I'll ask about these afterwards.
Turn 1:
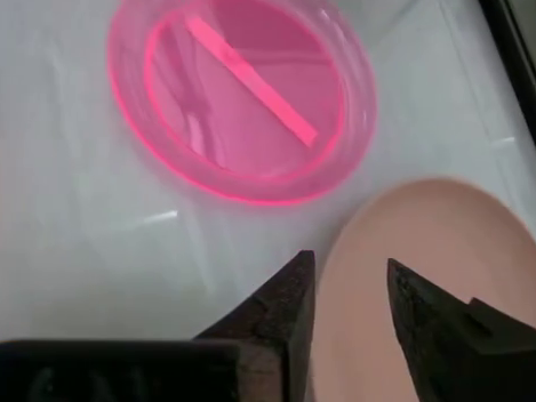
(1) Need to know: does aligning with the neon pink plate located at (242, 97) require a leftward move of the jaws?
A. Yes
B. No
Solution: A.
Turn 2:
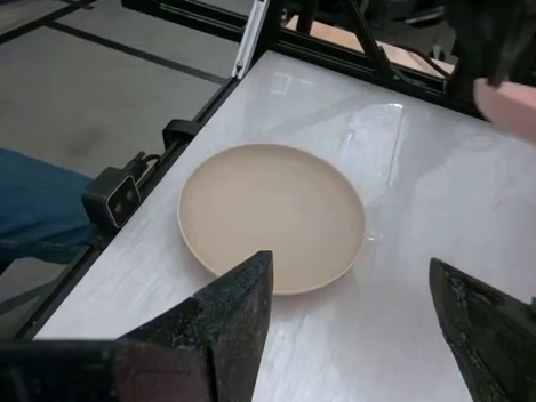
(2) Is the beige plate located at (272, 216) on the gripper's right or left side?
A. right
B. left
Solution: B.
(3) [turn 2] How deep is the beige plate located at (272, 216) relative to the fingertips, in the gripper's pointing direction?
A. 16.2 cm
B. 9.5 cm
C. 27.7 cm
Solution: C.
